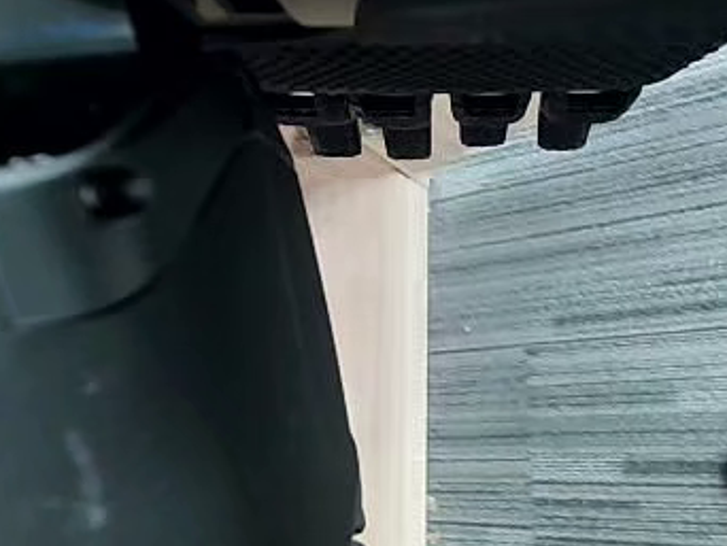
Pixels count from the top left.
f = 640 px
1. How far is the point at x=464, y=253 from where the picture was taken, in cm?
I'd say 72.4 cm.
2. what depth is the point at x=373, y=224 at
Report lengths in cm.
Depth: 72.8 cm.
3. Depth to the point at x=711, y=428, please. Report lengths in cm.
Roughly 53.3 cm from the viewpoint.
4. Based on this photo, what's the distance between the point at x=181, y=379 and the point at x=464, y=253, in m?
That's roughly 0.678 m.
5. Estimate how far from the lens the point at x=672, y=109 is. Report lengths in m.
0.613 m from the camera.
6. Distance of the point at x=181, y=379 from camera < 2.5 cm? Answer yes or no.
no
